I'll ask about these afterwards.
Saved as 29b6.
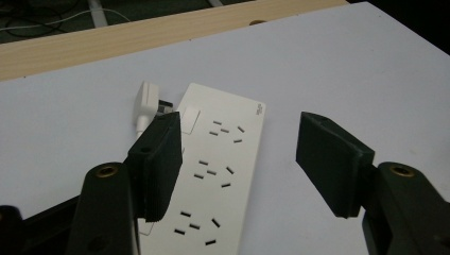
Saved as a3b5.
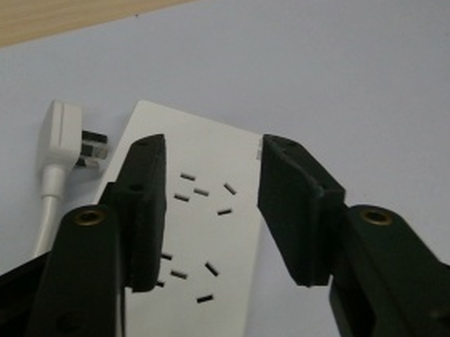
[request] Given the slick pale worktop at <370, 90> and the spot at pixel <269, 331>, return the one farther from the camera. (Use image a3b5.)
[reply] slick pale worktop at <370, 90>
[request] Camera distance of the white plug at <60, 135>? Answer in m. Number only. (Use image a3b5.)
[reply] 0.171
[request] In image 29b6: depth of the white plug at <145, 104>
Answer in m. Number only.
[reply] 0.213
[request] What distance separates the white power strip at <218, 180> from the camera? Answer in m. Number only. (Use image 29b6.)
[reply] 0.190
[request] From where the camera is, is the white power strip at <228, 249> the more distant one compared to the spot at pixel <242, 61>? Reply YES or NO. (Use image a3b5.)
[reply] NO
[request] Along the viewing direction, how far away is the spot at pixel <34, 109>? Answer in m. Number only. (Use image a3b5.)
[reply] 0.212
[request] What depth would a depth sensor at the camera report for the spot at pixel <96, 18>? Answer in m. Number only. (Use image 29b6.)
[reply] 1.339
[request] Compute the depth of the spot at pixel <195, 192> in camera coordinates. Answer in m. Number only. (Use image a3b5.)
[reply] 0.184
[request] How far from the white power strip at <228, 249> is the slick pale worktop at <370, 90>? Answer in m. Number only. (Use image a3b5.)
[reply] 0.192
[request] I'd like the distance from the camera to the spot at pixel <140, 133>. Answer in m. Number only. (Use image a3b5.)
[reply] 0.193
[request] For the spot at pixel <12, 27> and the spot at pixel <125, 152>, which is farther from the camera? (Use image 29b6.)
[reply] spot at pixel <12, 27>
